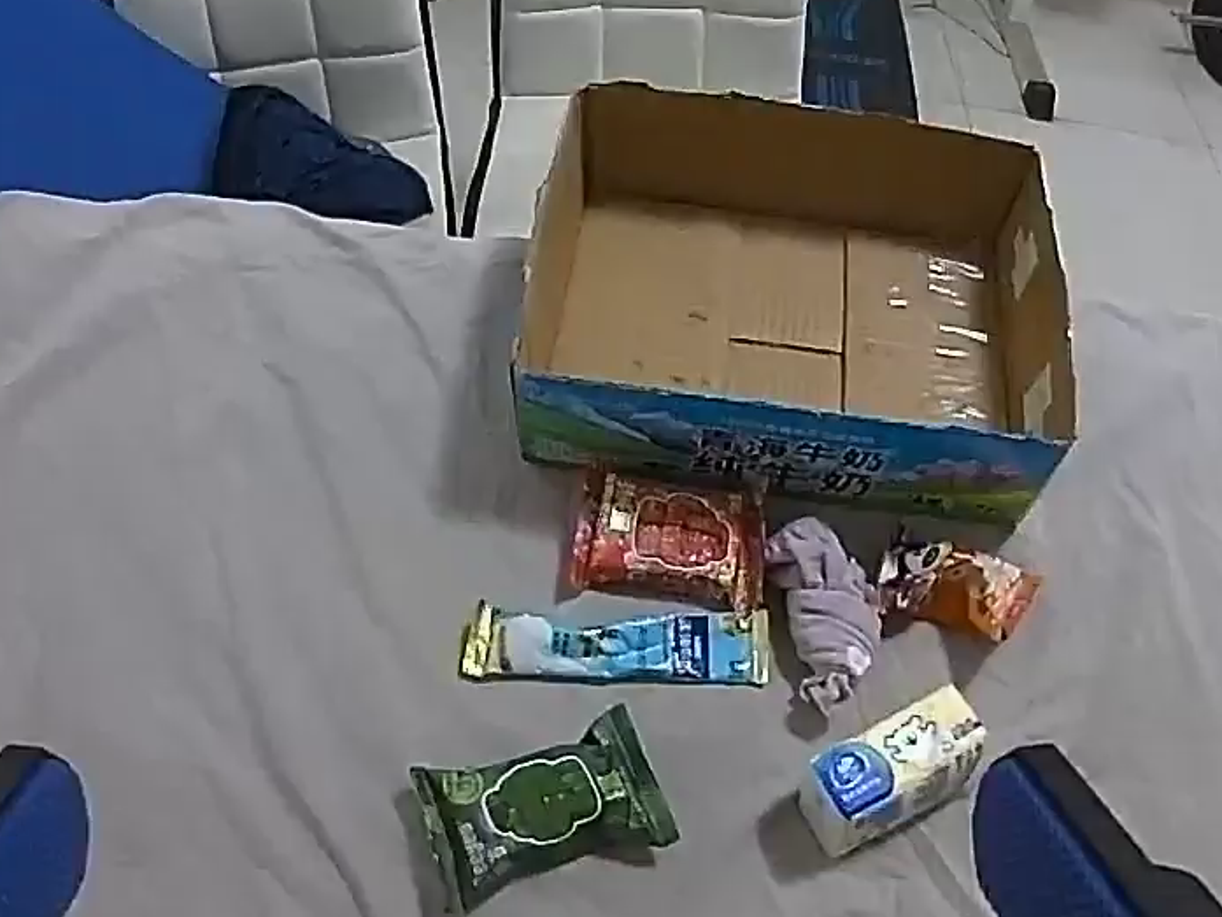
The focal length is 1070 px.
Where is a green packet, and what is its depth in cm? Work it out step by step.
Pixel: (525, 816)
Edges: (426, 844), (651, 768)
Apparent size = sqrt((651 - 426)^2 + (844 - 768)^2) = 237 px
True size: about 11.5 cm
Depth = focal length * true size / apparent size = 1070 * 11.5 / 237 = 51.9 cm
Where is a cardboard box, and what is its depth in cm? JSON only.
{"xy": [798, 300], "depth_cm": 65.5}
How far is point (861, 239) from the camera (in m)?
0.680
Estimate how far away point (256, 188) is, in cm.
103.3
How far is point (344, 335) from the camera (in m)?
0.661
